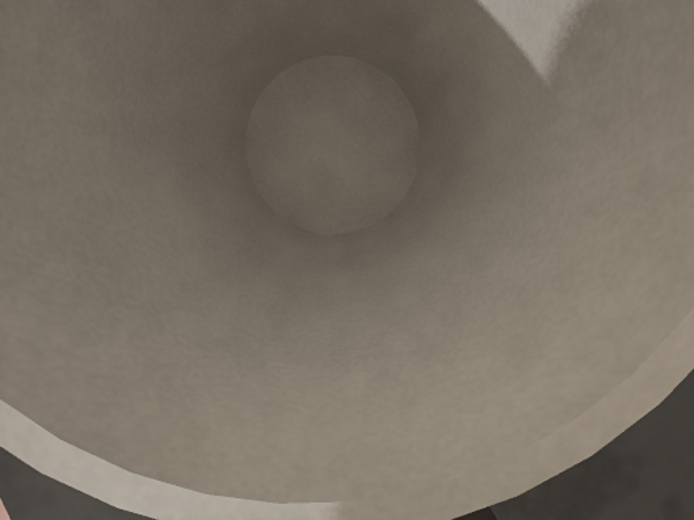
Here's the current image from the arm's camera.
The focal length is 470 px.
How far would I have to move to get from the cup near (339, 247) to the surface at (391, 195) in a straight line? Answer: 2.1 centimetres
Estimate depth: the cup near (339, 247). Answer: 10.2 centimetres
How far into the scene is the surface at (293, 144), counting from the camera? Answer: 11.0 centimetres
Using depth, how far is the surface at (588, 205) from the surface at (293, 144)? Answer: 7.7 centimetres
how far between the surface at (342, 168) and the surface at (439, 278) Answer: 5.4 centimetres
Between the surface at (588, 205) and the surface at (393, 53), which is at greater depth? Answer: the surface at (393, 53)
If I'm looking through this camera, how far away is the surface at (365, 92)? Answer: 10.9 centimetres
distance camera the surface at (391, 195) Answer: 11.2 centimetres
